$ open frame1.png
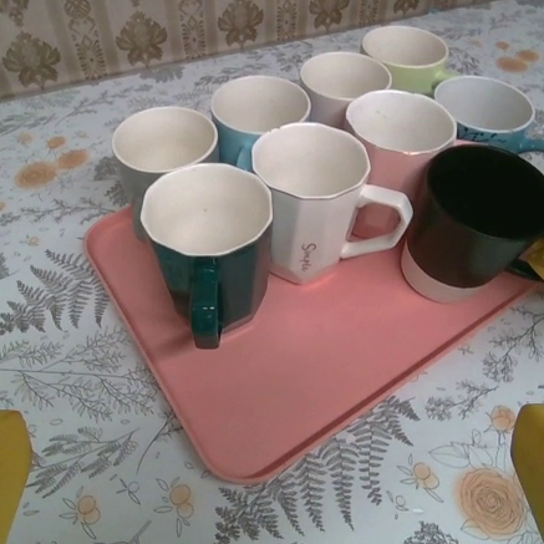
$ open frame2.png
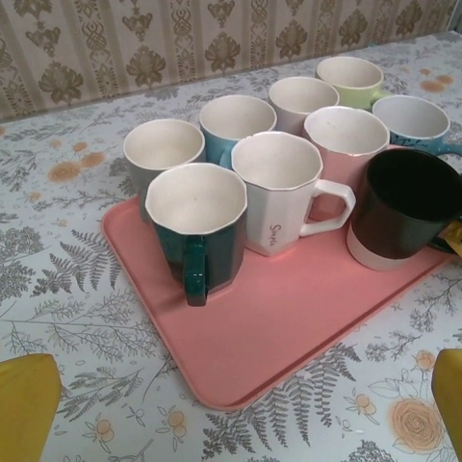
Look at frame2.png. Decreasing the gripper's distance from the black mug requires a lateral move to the right.
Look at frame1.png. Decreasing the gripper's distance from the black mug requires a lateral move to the right.
